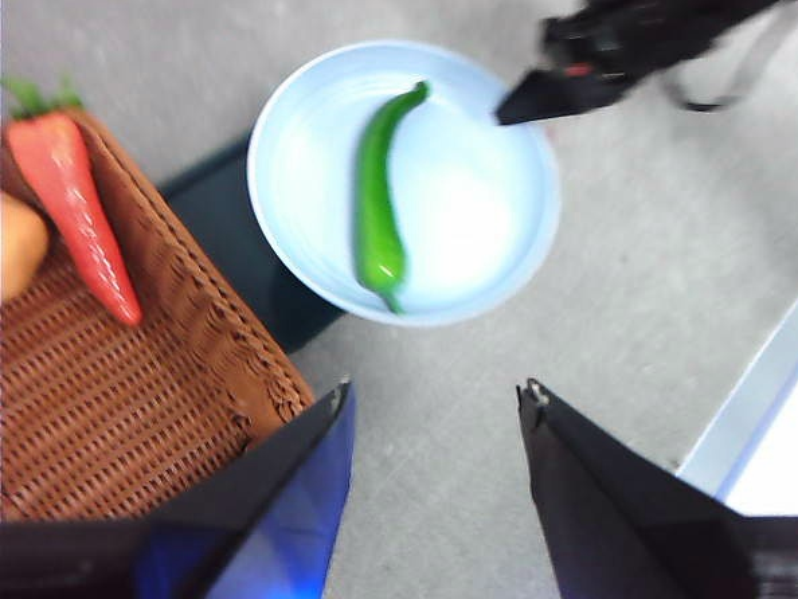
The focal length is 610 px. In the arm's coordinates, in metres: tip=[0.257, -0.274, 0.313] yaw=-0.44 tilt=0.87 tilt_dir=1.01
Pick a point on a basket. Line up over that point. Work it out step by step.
Basket: pixel (121, 414)
Where the gripper would land: (378, 553)
Offset right in the picture: about -0.161 m
Offset up in the picture: about 0.077 m
Picture right, in the arm's axes = (cos(yaw), sin(yaw)) = (cos(-0.44), sin(-0.44)) = (0.905, -0.426)
Picture up, in the arm's axes = (-sin(yaw), cos(yaw)) = (0.426, 0.905)
Move = offset right * picture right + offset up * picture up = -0.161 * (0.905, -0.426) + 0.077 * (0.426, 0.905) = (-0.113, 0.138) m
New position = tip + move = (0.257, -0.274) + (-0.113, 0.138) = (0.144, -0.136) m
Length of the move = sqrt((-0.113)^2 + 0.138^2) = 0.178 m
Lined up already (within 0.02 m)? 0.178 >= 0.02, so no
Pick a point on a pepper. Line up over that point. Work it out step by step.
Pepper: pixel (380, 253)
Where the gripper would land: (378, 553)
Offset right in the picture: about -0.009 m
Offset up in the picture: about 0.165 m
Picture right, in the arm's axes = (cos(yaw), sin(yaw)) = (cos(-0.44), sin(-0.44)) = (0.905, -0.426)
Picture up, in the arm's axes = (-sin(yaw), cos(yaw)) = (0.426, 0.905)
Move = offset right * picture right + offset up * picture up = -0.009 * (0.905, -0.426) + 0.165 * (0.426, 0.905) = (0.062, 0.153) m
New position = tip + move = (0.257, -0.274) + (0.062, 0.153) = (0.319, -0.121) m
Length of the move = sqrt(0.062^2 + 0.153^2) = 0.165 m
Lined up already (within 0.02 m)? 0.165 >= 0.02, so no
